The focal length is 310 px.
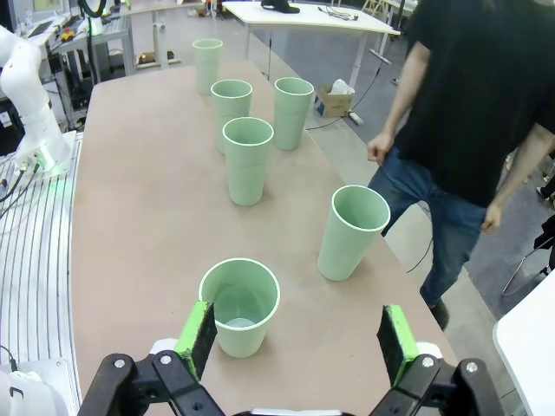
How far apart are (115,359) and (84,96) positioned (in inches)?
111.84

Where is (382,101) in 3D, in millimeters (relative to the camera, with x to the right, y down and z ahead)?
(1115, -1274, 2978)

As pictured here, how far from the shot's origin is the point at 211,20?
4.479 metres

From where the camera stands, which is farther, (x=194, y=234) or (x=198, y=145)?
(x=198, y=145)

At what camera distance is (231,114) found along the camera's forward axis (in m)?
0.618

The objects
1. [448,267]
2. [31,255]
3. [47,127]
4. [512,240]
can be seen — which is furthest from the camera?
[512,240]

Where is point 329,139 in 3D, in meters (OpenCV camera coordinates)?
(0.412, -0.655, 2.376)

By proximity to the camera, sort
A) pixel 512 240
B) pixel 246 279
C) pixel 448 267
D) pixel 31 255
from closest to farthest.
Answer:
pixel 246 279 → pixel 31 255 → pixel 448 267 → pixel 512 240

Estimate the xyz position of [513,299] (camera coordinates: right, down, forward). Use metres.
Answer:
(1.578, 0.513, 1.604)

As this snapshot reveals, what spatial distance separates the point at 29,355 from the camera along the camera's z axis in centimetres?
48.5

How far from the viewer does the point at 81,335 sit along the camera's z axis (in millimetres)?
417

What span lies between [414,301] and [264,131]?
0.418 m

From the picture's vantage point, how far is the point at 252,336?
338 mm

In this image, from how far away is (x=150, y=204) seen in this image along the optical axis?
605 millimetres

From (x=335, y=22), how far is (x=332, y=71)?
1.682 metres

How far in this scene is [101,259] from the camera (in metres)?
0.511

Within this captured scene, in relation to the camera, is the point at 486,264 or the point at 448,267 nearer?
the point at 448,267

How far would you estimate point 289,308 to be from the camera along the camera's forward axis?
496 millimetres

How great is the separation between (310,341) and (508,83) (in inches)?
28.01

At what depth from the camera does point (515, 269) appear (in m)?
1.763

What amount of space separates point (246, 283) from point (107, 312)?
264 millimetres

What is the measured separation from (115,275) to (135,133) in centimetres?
43.2

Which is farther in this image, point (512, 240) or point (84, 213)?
point (512, 240)
